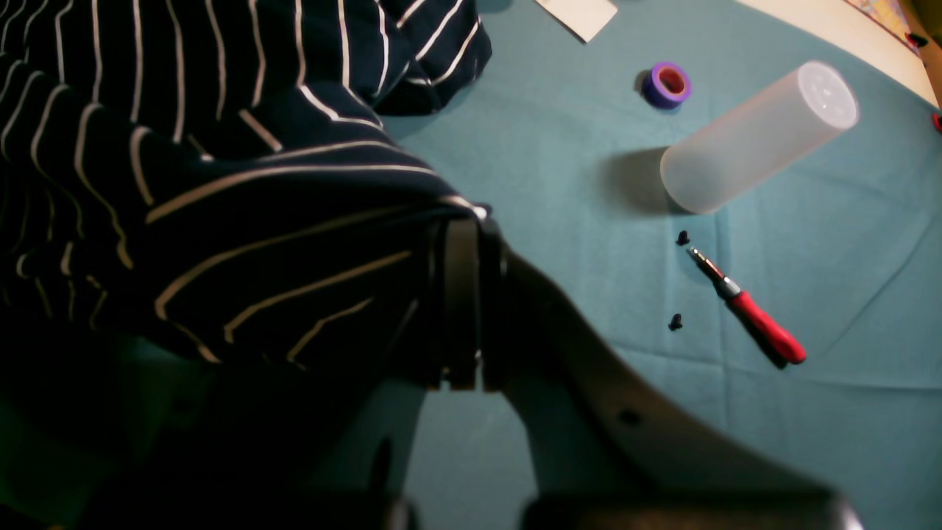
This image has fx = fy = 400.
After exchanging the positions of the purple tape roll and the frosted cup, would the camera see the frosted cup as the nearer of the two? no
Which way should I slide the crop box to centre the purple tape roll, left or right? right
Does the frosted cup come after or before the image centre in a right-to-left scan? before
